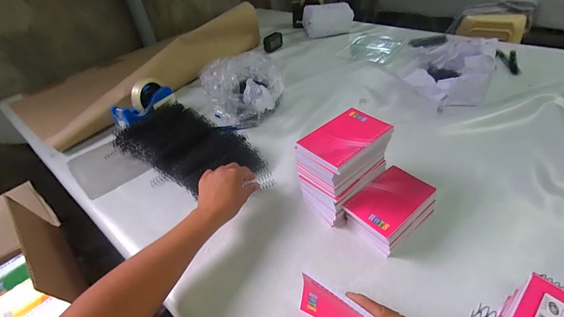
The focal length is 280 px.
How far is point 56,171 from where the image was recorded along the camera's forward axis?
0.618 metres

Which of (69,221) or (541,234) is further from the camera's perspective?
(69,221)

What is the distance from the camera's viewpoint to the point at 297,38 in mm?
1147

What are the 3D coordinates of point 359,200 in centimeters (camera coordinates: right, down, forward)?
(12.2, 6.7, 43.4)

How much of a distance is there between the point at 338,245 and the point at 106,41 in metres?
1.274

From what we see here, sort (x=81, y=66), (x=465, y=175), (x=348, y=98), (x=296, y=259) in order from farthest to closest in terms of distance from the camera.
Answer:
(x=81, y=66) → (x=348, y=98) → (x=465, y=175) → (x=296, y=259)

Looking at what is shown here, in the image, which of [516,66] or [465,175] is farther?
[516,66]

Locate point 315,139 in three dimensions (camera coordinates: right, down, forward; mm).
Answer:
(49, -28, 405)

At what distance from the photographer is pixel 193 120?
25.32 inches

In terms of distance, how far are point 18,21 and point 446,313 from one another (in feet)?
4.674

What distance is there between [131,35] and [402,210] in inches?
52.56

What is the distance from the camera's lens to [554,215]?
1.532ft

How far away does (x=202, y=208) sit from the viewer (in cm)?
40.8

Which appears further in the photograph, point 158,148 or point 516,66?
point 516,66

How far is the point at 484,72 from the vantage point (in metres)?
0.642

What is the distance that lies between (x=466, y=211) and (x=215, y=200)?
43.6 cm

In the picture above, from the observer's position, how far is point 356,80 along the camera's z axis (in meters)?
0.902

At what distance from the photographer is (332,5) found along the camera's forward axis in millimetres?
1094

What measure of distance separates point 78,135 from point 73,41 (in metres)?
0.643

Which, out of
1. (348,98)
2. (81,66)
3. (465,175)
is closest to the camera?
(465,175)

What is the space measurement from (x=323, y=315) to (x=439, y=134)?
50.9 centimetres

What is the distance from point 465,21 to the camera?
1.734 m

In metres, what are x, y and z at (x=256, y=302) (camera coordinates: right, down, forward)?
(-0.035, 0.200, 0.384)
